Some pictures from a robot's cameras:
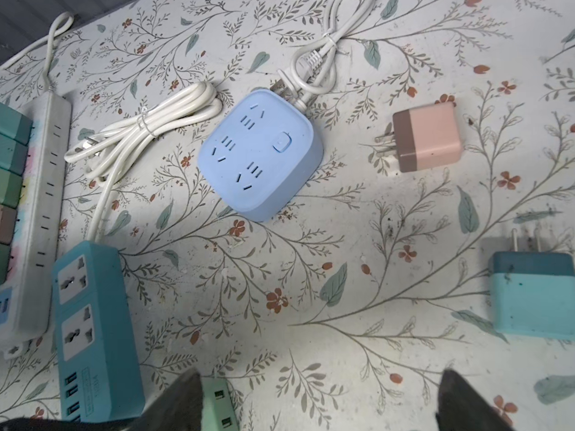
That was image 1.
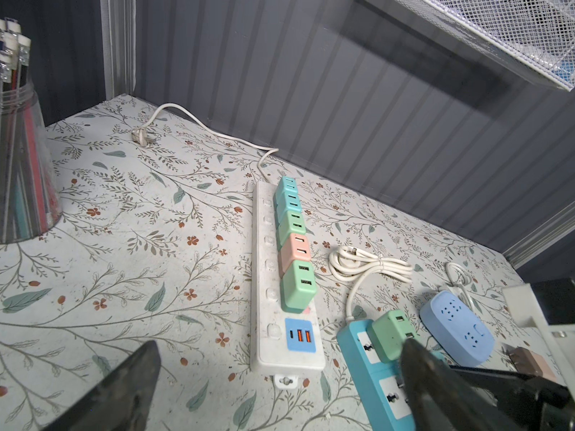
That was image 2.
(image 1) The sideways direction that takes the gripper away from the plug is left.
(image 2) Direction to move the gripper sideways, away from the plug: left.
